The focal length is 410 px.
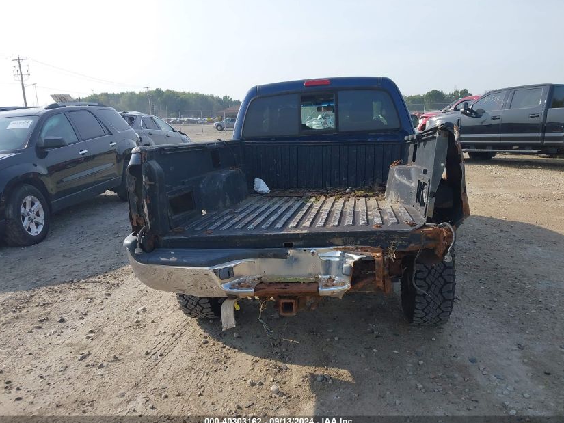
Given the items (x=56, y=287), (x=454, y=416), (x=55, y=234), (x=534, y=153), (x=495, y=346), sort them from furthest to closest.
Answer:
(x=534, y=153) > (x=55, y=234) > (x=56, y=287) > (x=495, y=346) > (x=454, y=416)

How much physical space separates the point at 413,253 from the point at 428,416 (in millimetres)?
929

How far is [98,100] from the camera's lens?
71.4 meters

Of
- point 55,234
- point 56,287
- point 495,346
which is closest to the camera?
point 495,346

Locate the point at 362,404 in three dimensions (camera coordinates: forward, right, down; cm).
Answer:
(242, 47, 113)

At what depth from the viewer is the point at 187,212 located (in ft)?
10.7

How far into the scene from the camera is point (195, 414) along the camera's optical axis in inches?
94.9

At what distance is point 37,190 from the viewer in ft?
19.0

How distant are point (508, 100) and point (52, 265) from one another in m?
10.4

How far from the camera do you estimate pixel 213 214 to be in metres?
3.46

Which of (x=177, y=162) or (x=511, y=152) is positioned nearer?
(x=177, y=162)

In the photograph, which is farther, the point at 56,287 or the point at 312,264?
the point at 56,287

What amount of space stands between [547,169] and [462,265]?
7.44 m

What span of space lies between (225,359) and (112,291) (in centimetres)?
182

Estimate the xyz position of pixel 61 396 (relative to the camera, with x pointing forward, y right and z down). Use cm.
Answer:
(264, -141, 118)

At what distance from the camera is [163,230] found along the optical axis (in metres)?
2.82

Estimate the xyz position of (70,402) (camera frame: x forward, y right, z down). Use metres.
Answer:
(2.57, -1.32, 1.19)

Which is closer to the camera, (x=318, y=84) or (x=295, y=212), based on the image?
(x=295, y=212)

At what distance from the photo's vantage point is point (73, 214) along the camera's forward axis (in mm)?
7240

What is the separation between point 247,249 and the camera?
102 inches

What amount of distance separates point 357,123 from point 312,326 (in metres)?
2.26

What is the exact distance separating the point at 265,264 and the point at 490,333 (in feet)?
6.07

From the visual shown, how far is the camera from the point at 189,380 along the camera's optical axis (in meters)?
2.73
